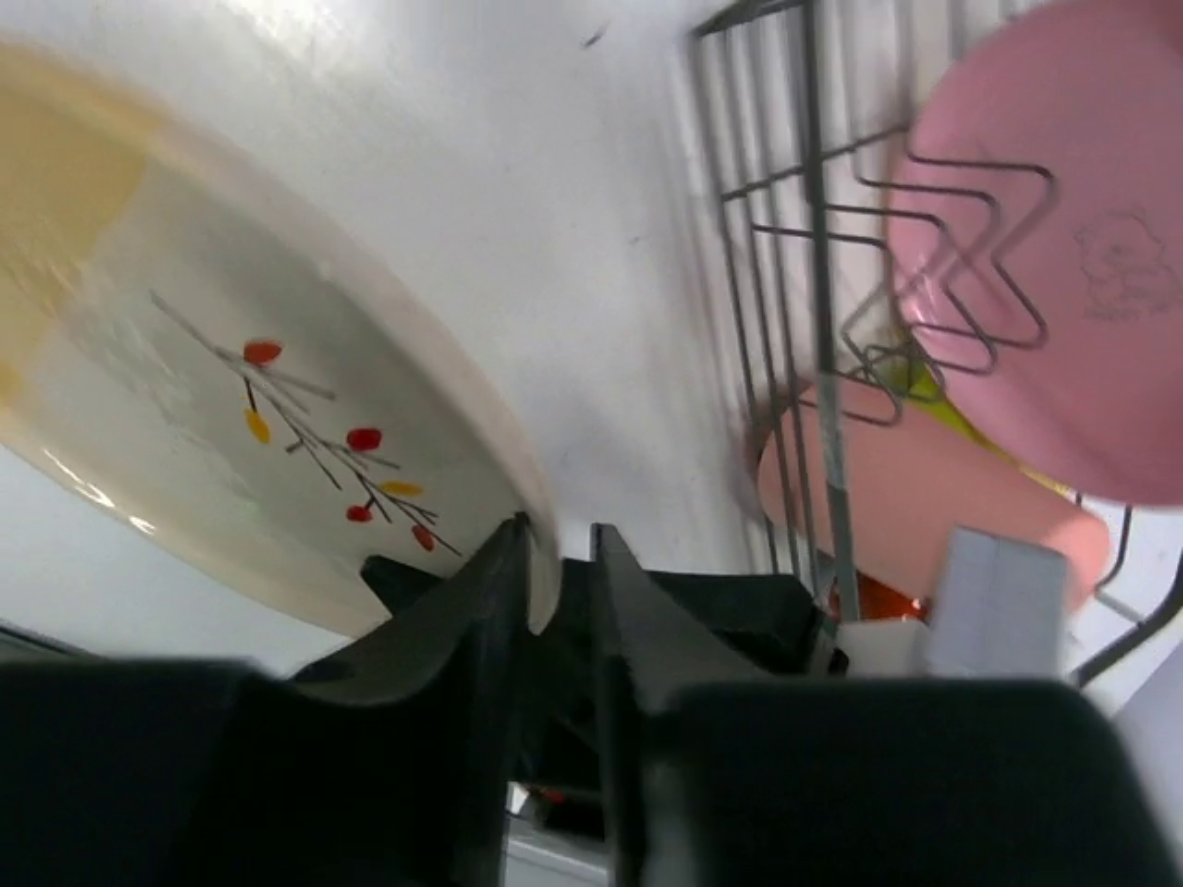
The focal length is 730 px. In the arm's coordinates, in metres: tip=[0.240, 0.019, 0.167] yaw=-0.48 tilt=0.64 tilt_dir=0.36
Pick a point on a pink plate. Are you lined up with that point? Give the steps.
Pink plate: pixel (1074, 93)
Where the gripper would land if it went straight down: (389, 339)
Error right in the image ≈ 0.229 m
Error up in the image ≈ 0.091 m
Image right, in the arm's axes = (cos(yaw), sin(yaw)) = (cos(-0.48), sin(-0.48)) = (0.887, -0.462)
Image up, in the arm's axes = (-sin(yaw), cos(yaw)) = (0.462, 0.887)
Move = error right · image right + error up · image up = 0.229 · (0.887, -0.462) + 0.091 · (0.462, 0.887) = (0.245, -0.025) m
New position = tip + move = (0.240, 0.019) + (0.245, -0.025) = (0.485, -0.006) m
Distance to move = √(0.245² + (-0.025)²) = 0.246 m
Lined up (within 0.02 m)? 0.246 ≥ 0.02, so no
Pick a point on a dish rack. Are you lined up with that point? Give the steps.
Dish rack: pixel (803, 119)
Where the gripper would land if it went straight down: (389, 339)
Error right in the image ≈ 0.191 m
Error up in the image ≈ 0.082 m
Image right, in the arm's axes = (cos(yaw), sin(yaw)) = (cos(-0.48), sin(-0.48)) = (0.887, -0.462)
Image up, in the arm's axes = (-sin(yaw), cos(yaw)) = (0.462, 0.887)
Move = error right · image right + error up · image up = 0.191 · (0.887, -0.462) + 0.082 · (0.462, 0.887) = (0.207, -0.016) m
New position = tip + move = (0.240, 0.019) + (0.207, -0.016) = (0.447, 0.003) m
Distance to move = √(0.207² + (-0.016)²) = 0.208 m
Lined up (within 0.02 m)? 0.208 ≥ 0.02, so no
